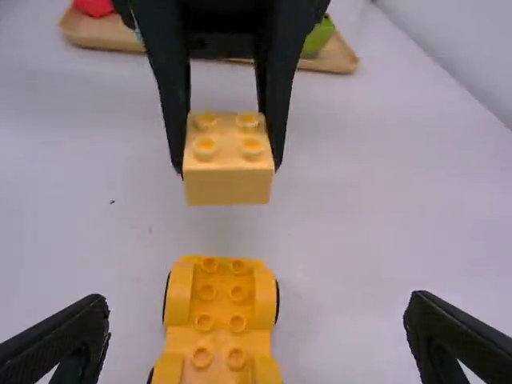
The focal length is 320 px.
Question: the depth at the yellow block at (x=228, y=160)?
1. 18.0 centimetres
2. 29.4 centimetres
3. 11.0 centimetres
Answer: 3. 11.0 centimetres

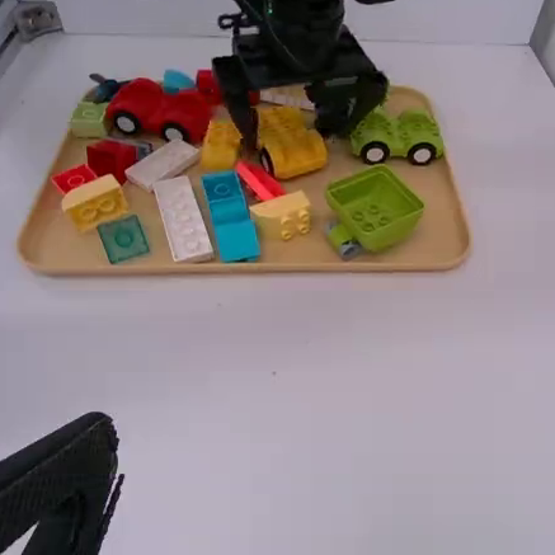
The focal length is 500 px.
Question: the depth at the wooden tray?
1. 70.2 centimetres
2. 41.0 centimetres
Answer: 2. 41.0 centimetres

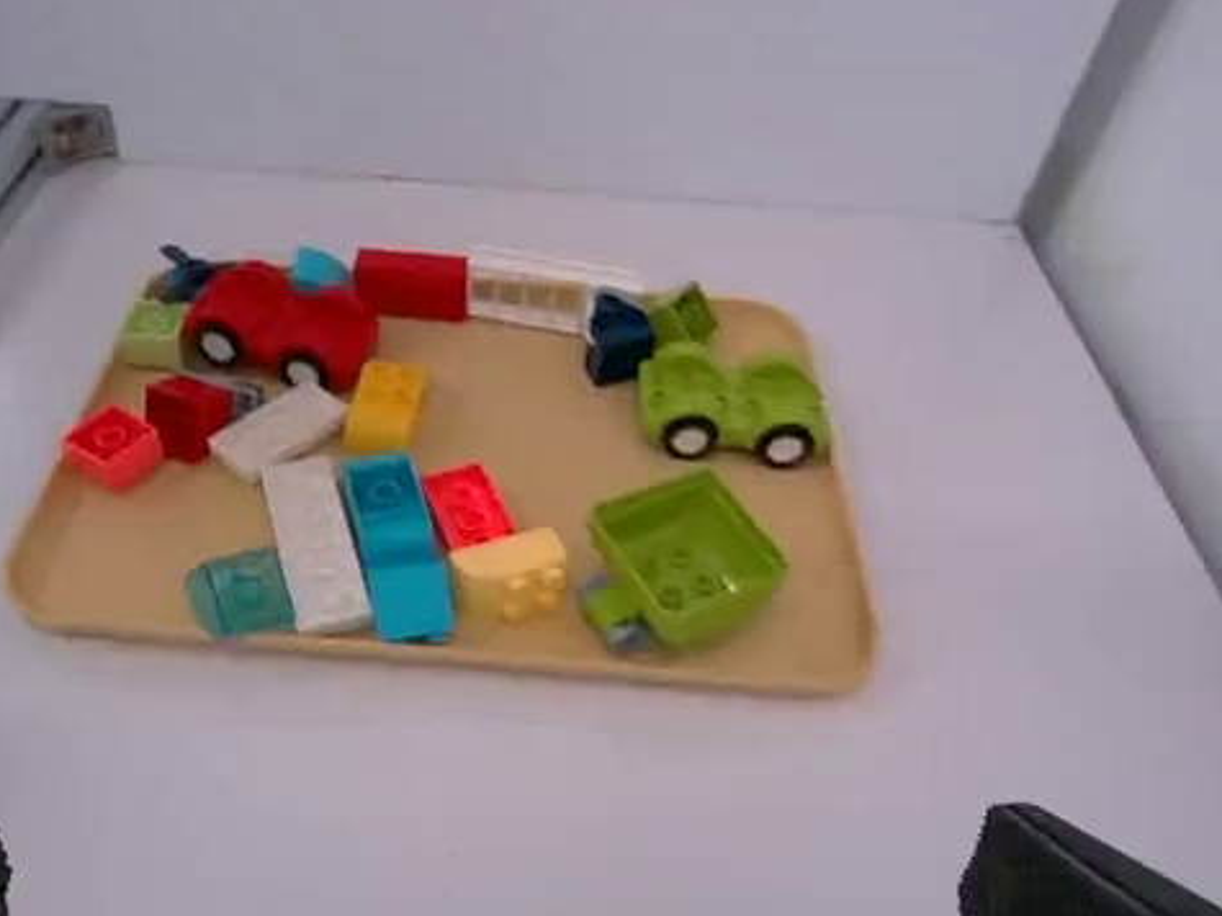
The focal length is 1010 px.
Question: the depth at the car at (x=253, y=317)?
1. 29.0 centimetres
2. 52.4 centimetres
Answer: 2. 52.4 centimetres

